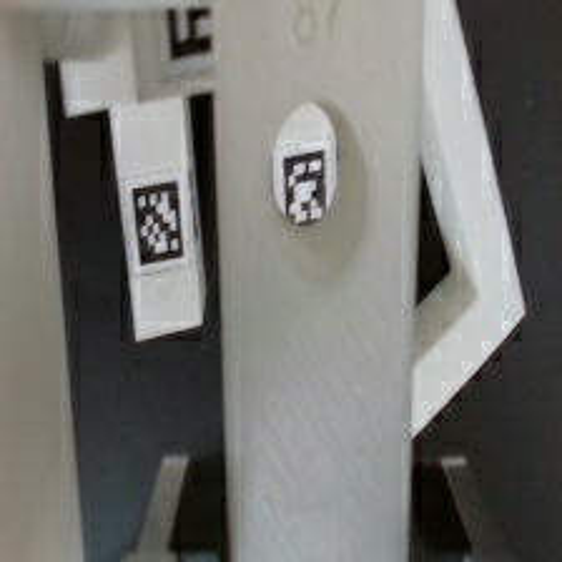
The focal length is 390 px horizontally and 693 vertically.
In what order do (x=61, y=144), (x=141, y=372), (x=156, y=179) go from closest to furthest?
1. (x=156, y=179)
2. (x=61, y=144)
3. (x=141, y=372)

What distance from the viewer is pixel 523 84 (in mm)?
218

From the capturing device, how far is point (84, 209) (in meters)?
0.207

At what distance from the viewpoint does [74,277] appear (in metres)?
0.212

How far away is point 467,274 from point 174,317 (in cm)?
14.9

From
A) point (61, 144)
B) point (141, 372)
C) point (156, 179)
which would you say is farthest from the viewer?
point (141, 372)

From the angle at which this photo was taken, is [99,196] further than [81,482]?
No

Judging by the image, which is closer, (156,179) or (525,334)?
(156,179)

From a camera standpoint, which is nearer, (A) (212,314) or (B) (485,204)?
(B) (485,204)

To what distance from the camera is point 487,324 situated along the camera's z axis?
202mm

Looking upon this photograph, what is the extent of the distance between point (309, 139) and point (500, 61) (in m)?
0.113

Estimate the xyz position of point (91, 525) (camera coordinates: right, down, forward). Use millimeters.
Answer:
(-114, 82, 234)

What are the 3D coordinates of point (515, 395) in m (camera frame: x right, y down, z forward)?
(0.142, 0.041, 0.244)

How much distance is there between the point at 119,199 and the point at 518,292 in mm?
207

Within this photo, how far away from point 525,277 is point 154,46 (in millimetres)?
221

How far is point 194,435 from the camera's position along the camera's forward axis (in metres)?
0.232

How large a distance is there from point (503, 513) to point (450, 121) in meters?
0.159

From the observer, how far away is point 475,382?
24.1 cm

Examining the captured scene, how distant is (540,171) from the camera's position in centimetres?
22.6

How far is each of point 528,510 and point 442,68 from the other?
18.0 cm

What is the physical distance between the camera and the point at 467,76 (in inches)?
7.29

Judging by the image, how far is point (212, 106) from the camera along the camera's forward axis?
206 mm

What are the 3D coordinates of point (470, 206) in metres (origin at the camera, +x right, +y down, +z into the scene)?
(0.090, -0.019, 0.194)
